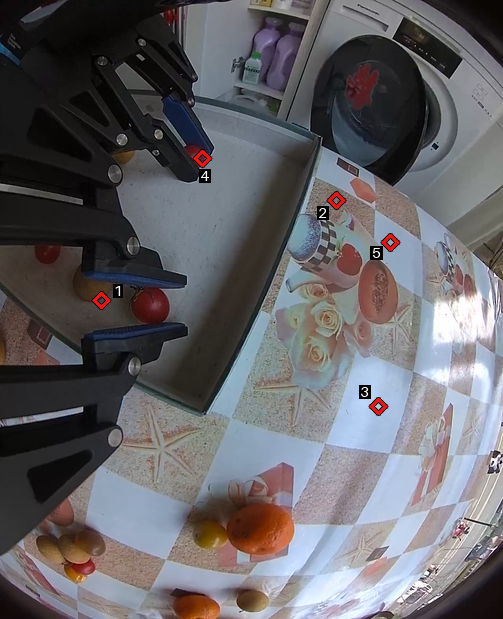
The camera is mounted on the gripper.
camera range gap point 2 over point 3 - 4 cm
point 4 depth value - 15 cm
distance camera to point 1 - 13 cm
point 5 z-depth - 18 cm
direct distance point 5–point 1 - 23 cm
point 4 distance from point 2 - 11 cm
